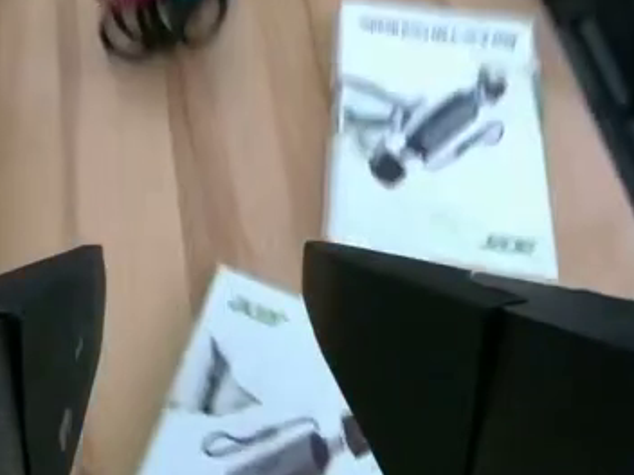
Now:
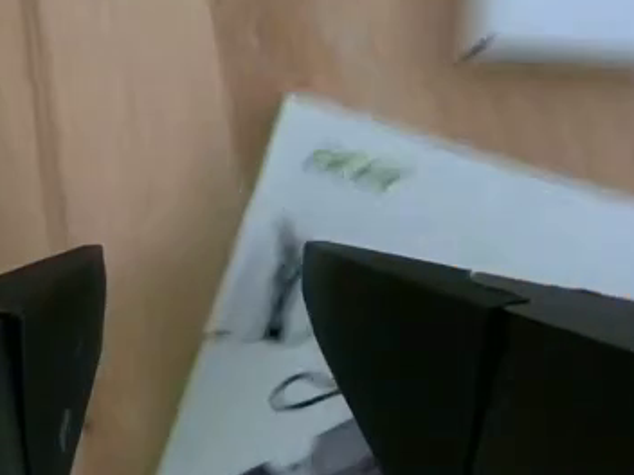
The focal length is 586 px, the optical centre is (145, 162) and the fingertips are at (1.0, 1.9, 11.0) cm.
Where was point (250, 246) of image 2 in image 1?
[194, 354]
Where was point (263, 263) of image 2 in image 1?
[202, 365]
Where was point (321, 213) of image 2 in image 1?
[237, 337]
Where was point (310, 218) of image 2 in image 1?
[230, 339]
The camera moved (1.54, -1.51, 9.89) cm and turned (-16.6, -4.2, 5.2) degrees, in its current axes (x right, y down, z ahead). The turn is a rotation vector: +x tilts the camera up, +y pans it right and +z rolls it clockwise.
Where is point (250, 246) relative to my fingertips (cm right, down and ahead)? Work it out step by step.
Match in image 1: (194, 354)
Lens distortion: small
Corrected for the turn = (194, 354) rotated by (16.6, 4.2, -5.2) degrees = (243, 172)
Parallax in y = 172 - 246 = -74 px
Pixels from centre = 172 - 162 = 10 px
Depth = (focal length · move down - pixels from centre · move ahead) / parallax = (586 · (-1.51) - 10 · 9.89) / (-74) = (-884.86 - 98.9) / (-74) = -983.76 / (-74) = 13.3 cm
Right of the camera = (x - centre x) · depth / focal length = (250 - 145) · 13.3 / 586 = 2.4 cm
Down from the camera = (y - centre y) · depth / focal length = (246 - 162) · 13.3 / 586 = 1.9 cm
From the fingertips = (right, down, depth) - fingertips = (2.4, 1.9, 13.3) - (1.0, 1.9, 11.0) = (1.4, 0.0, 2.3) cm
Is that point where the fingertips would close? no
